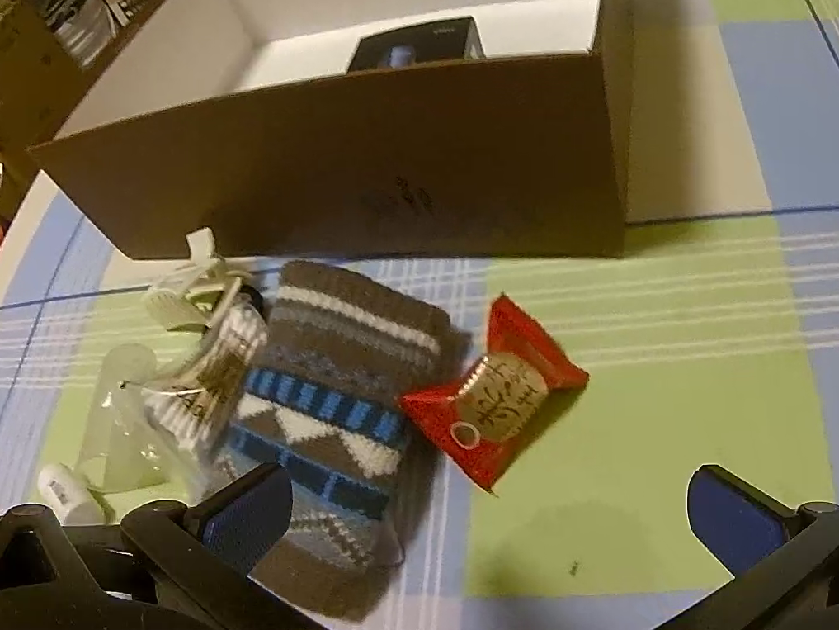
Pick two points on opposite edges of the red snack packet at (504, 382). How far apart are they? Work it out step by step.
Actual span ≈ 6.6 cm
Edge pixels: (440, 448), (549, 337)
Span in pixels = √((549 − 440)² + (448 − 337)²) = 156 px
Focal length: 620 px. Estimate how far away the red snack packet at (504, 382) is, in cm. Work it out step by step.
Depth = focal length × actual span / span in pixels = 620 × 6.6 / 156 = 26.2 cm
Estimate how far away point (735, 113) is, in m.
0.323
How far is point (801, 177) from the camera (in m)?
0.290
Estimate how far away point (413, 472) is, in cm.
25.8
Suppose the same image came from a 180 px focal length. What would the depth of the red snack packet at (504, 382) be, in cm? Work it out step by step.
Depth = focal length × actual span / span in pixels = 180 × 6.6 / 156 = 7.6 cm
